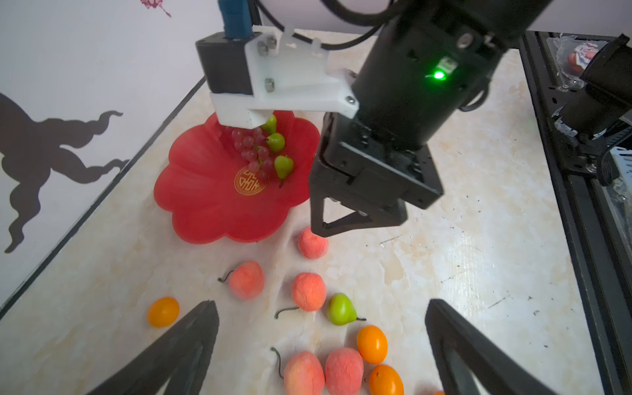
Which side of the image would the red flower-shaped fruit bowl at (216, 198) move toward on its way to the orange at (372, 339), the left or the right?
Right

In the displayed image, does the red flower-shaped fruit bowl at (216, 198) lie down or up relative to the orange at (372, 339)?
Up

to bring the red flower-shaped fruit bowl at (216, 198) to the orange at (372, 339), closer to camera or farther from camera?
Closer

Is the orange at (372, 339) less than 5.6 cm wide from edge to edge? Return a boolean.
True

